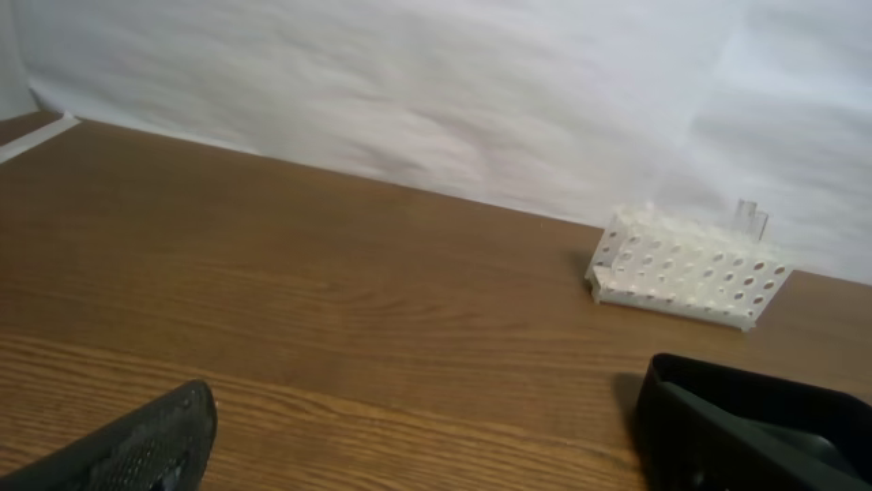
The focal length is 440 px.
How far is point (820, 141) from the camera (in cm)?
56.1
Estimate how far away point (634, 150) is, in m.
0.587
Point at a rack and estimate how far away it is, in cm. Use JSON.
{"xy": [690, 269], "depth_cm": 45.3}
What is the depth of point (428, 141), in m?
0.603
